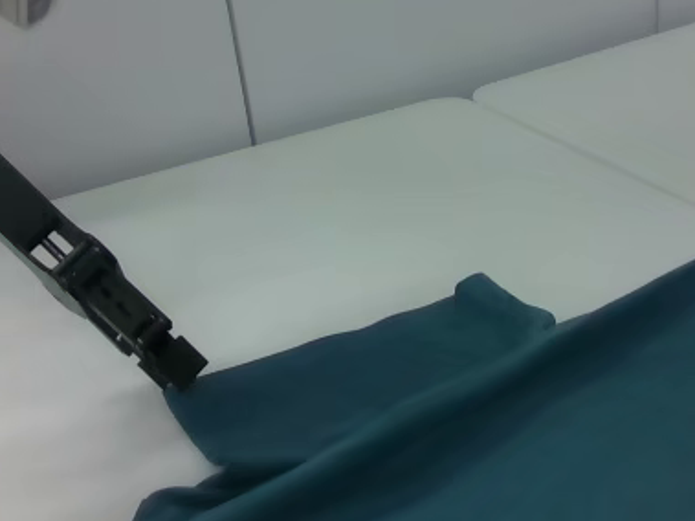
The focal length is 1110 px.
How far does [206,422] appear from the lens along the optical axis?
534mm

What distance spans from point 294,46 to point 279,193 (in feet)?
0.49

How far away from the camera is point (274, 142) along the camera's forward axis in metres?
0.87

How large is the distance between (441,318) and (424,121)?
0.31 metres

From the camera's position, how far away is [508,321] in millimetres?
572

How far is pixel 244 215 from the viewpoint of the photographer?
29.40 inches

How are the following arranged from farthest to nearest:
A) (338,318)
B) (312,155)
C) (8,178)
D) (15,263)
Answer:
(312,155) → (15,263) → (338,318) → (8,178)

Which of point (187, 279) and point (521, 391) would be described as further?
point (187, 279)

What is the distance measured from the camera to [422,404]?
500 millimetres

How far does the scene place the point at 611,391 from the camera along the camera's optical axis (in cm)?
50.7

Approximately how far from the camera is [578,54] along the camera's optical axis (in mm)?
971

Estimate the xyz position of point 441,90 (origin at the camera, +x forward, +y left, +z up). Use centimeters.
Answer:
(93.0, -7.9, 14.3)

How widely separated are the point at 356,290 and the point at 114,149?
296mm

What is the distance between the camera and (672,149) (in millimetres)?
749

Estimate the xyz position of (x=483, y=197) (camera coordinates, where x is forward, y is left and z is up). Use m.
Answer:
(0.723, -0.089, 0.041)

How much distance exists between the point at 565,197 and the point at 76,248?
1.111 ft

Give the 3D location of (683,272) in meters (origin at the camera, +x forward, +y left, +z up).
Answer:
(0.578, -0.173, -0.006)

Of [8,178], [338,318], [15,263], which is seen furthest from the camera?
[15,263]

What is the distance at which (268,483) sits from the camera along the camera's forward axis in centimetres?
46.4

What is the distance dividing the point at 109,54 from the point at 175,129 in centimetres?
7.7

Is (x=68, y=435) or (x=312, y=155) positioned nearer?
(x=68, y=435)

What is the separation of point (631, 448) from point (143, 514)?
205 millimetres
